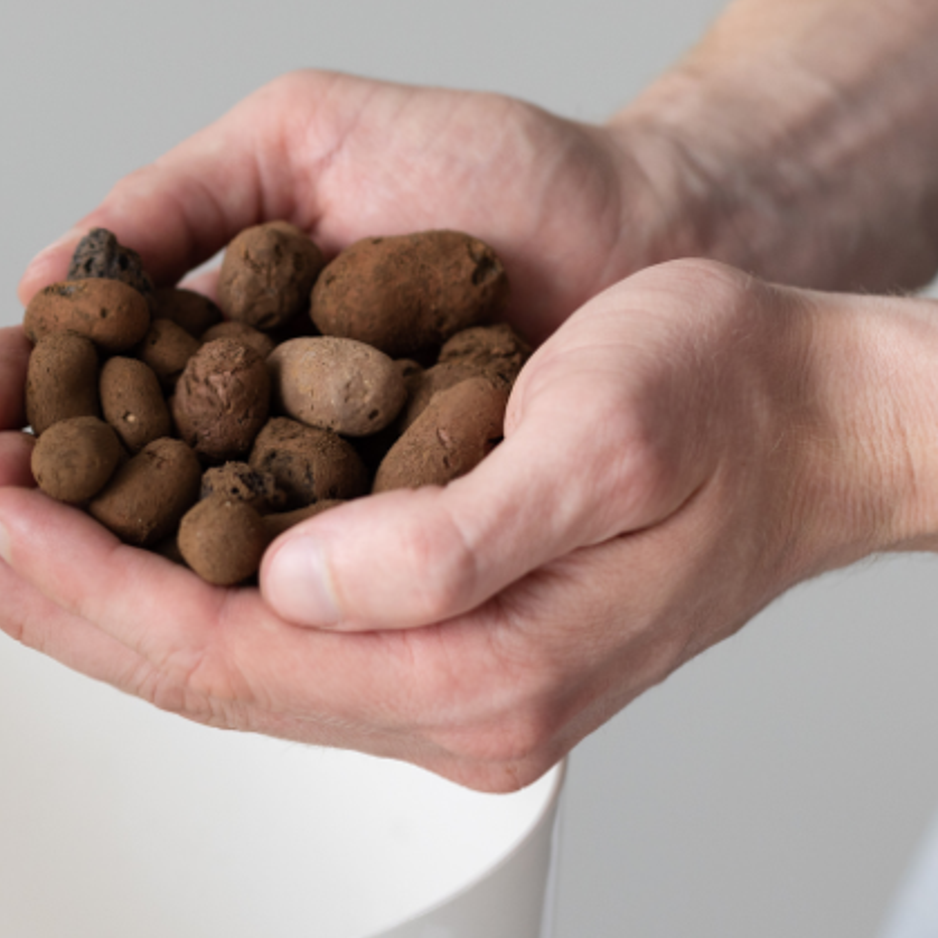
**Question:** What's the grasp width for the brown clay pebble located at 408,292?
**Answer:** 20mm.

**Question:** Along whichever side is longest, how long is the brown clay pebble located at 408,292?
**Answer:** 33mm.

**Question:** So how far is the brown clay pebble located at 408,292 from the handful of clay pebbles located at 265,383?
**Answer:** 29mm.

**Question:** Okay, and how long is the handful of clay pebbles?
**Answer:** 81mm.

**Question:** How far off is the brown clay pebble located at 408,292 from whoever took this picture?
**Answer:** 458mm.

